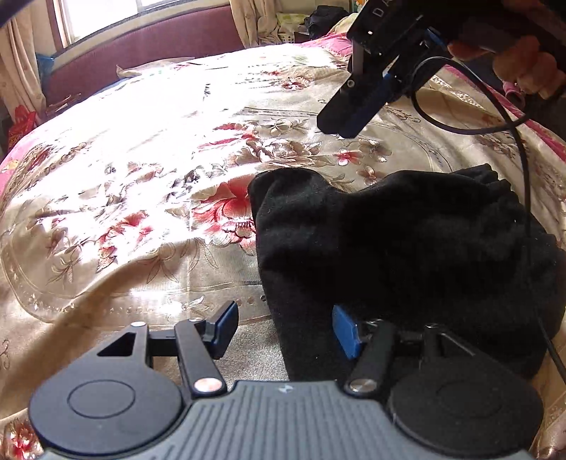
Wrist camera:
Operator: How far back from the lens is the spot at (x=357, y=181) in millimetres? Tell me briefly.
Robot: It's 296 mm away.
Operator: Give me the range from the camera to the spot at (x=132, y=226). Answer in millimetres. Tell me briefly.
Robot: Around 260 mm.
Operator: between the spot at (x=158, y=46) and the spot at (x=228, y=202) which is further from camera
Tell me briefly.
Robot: I'd go with the spot at (x=158, y=46).
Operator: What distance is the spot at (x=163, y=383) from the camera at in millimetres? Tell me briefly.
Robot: Close to 56 mm.
